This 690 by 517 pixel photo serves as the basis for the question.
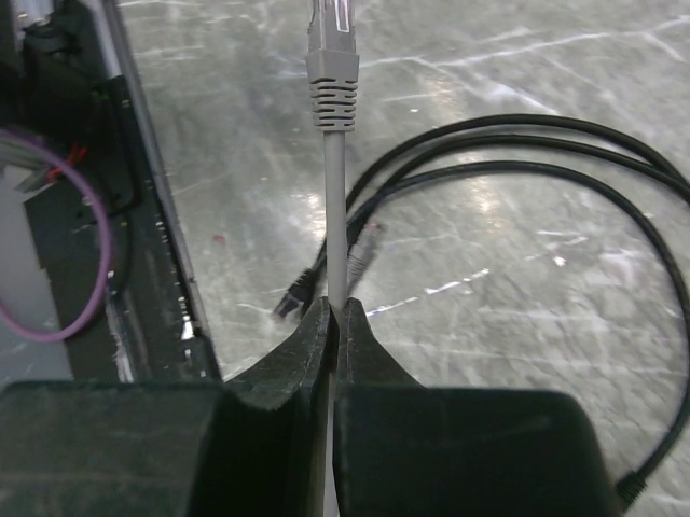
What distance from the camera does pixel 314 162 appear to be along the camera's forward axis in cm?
31.8

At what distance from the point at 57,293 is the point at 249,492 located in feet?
1.309

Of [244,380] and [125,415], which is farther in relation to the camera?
[244,380]

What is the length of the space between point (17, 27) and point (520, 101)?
335 millimetres

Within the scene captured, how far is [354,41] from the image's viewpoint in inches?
4.69

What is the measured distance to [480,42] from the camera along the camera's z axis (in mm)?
295

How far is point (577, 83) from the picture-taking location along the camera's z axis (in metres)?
0.277

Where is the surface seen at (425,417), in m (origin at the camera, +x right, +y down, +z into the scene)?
(0.006, 0.012, 0.032)

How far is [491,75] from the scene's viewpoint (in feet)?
0.955

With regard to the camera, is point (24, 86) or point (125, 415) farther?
point (24, 86)

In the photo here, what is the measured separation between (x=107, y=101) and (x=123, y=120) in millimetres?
20

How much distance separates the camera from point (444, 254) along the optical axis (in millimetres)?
290

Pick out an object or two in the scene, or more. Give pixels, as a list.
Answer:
- grey cable [335,215]

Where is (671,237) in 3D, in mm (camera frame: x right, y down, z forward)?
(195, -12, 258)

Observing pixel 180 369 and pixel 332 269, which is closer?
pixel 332 269

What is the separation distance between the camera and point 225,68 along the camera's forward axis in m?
0.343

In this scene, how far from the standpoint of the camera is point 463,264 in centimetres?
28.6

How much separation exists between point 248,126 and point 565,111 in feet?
0.754
